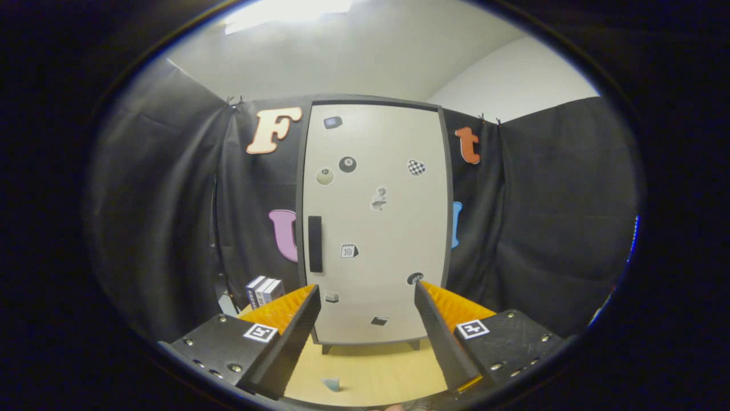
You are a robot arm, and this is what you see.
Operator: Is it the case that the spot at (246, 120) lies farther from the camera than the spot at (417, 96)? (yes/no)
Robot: no
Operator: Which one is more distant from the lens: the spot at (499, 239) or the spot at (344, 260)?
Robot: It's the spot at (499, 239).
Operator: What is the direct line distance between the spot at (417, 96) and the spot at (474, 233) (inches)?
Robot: Approximately 73.3 inches.
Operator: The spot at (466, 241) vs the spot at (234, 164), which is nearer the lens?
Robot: The spot at (234, 164) sits closer.
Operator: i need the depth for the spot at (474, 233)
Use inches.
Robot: It's 36.0 inches away.
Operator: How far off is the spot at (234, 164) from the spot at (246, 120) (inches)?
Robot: Roughly 11.1 inches.
